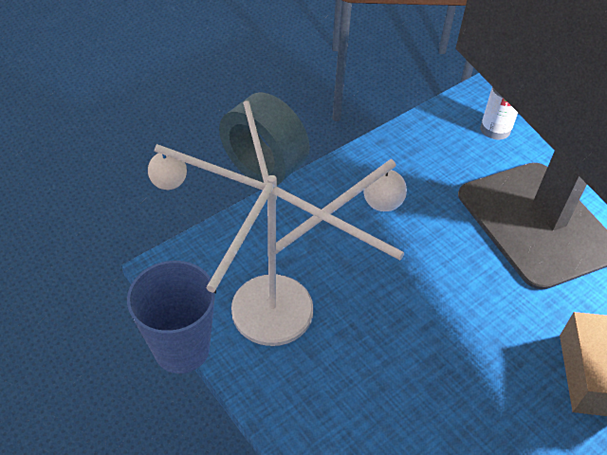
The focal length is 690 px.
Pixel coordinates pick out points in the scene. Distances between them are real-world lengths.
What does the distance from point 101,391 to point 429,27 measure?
1.78 m

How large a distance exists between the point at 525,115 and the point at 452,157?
0.569 feet

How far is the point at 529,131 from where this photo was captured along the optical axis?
1232 millimetres

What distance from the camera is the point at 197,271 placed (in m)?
0.70

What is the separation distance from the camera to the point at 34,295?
178.0 cm

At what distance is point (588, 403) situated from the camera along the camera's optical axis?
86.8 cm

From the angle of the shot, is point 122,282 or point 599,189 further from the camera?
point 122,282

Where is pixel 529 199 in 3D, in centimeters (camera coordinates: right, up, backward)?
(35.5, 4.4, -111.2)

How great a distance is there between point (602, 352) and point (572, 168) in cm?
25.4

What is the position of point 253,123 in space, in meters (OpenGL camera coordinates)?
(-0.059, 0.123, -0.816)

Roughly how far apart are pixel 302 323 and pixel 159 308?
10.36 inches

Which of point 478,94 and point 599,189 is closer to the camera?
point 599,189

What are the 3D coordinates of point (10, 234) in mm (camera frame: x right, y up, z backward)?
(-824, -20, -1909)

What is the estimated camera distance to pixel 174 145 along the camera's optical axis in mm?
2163

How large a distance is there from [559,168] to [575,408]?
339mm

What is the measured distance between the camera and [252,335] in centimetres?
92.9

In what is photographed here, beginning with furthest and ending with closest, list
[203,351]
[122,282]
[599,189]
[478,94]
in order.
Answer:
[122,282] > [478,94] > [599,189] > [203,351]

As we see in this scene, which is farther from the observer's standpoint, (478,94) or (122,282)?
(122,282)

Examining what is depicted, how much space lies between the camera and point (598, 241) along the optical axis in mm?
1061

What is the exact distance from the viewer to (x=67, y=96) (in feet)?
7.56

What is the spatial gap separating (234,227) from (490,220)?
0.39 meters

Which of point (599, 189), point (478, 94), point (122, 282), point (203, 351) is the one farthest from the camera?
point (122, 282)

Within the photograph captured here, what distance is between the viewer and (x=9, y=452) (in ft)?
4.95
